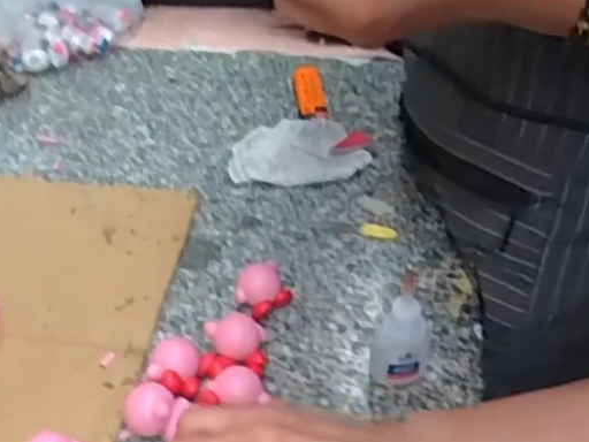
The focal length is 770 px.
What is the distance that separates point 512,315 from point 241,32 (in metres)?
0.42

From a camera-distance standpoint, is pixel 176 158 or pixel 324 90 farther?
pixel 324 90

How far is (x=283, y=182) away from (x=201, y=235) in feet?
0.27

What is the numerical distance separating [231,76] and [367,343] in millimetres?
345

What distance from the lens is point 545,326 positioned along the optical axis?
50.5 cm

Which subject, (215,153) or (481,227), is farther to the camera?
(215,153)

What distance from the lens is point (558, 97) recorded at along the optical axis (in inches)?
16.95

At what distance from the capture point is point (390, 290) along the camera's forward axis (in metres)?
0.53

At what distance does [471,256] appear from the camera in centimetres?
52.8

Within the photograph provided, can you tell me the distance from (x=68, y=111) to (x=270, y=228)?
256mm

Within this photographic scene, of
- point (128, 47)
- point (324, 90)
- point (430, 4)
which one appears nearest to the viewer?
point (430, 4)

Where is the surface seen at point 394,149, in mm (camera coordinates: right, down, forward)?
(83, -61, 647)

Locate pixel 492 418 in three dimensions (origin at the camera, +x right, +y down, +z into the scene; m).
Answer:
(0.095, 0.094, 0.379)

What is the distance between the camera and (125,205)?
588mm

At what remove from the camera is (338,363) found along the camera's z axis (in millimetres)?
485

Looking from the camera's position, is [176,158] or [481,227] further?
[176,158]

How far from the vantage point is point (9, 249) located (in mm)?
548

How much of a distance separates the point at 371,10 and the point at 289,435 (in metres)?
0.20

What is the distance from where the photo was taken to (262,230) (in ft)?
1.89

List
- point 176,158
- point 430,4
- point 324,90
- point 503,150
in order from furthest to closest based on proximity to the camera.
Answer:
point 324,90 → point 176,158 → point 503,150 → point 430,4

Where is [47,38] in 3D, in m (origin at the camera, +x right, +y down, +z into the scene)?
(-0.247, -0.182, 0.747)

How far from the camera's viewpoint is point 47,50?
748 mm

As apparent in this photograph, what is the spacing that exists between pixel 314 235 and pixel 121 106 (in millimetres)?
252
